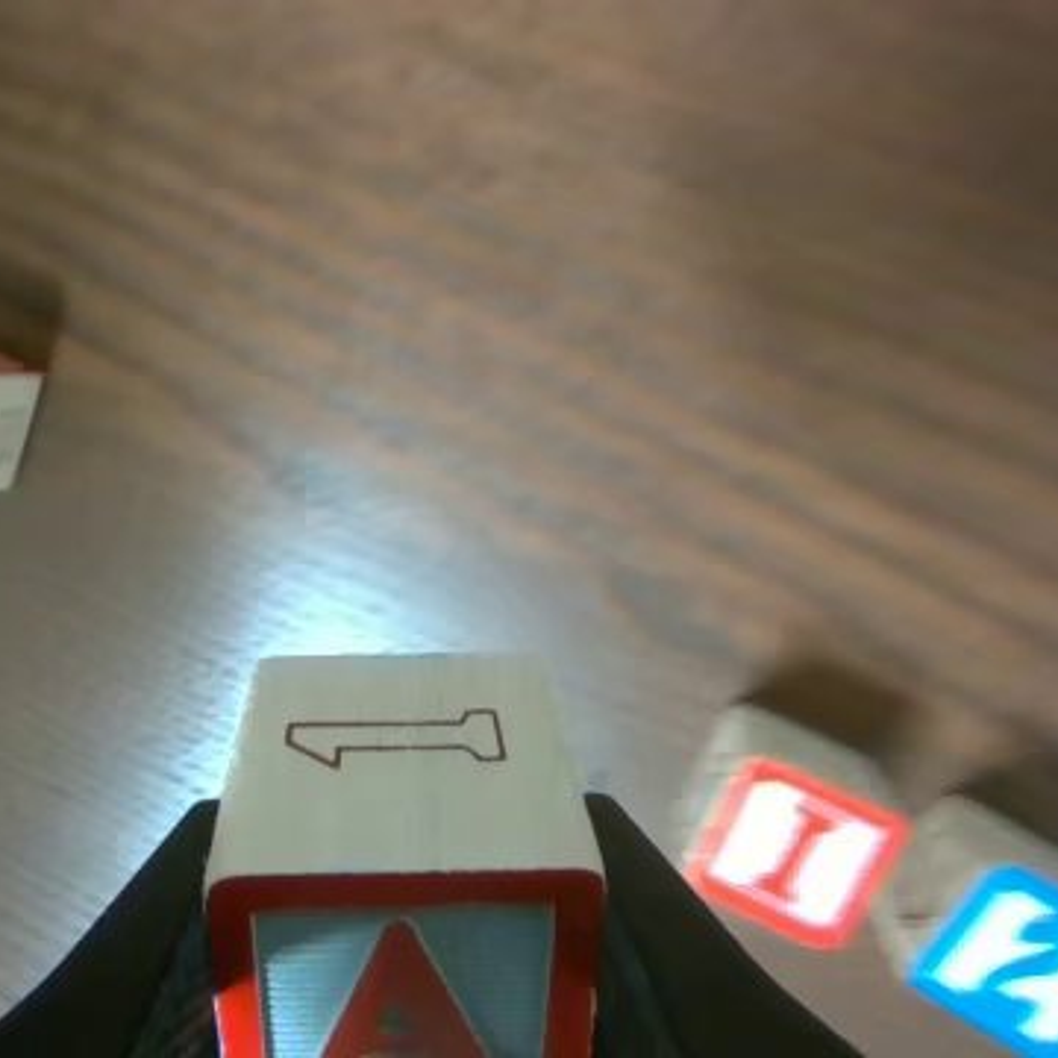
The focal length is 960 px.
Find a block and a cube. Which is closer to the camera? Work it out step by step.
Block: pixel (404, 871), depth ~ 7.2 cm
Cube: pixel (794, 824), depth ~ 17.5 cm
Comparison: 7.2 < 17.5
Answer: block
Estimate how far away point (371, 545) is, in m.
0.219
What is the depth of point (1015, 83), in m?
0.177
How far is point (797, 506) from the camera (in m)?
0.196
